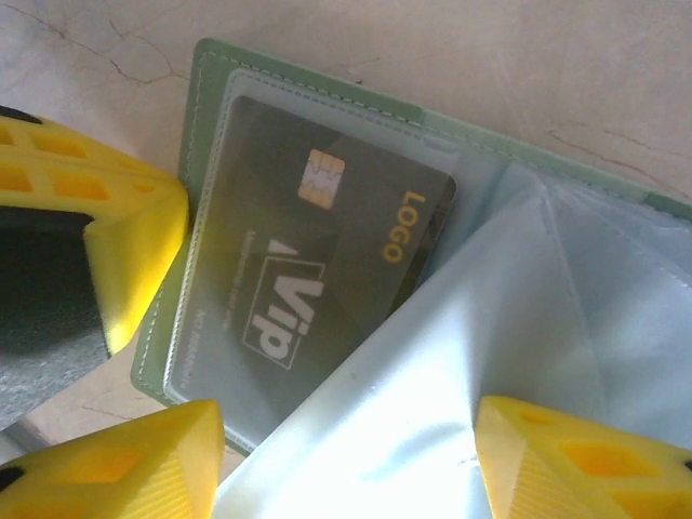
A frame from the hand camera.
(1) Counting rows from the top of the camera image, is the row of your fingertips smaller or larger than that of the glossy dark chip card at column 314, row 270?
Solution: The row number is larger for the fingertips.
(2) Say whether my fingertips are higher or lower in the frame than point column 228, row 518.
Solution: In the frame, the fingertips appear higher than point column 228, row 518.
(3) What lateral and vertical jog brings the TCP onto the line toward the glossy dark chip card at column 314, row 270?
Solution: To line the gripper up with the glossy dark chip card at column 314, row 270, it should move 0.3 in to the left and 1.1 in up.
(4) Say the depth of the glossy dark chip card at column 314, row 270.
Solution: The glossy dark chip card at column 314, row 270 is at a depth of 3.8 in.
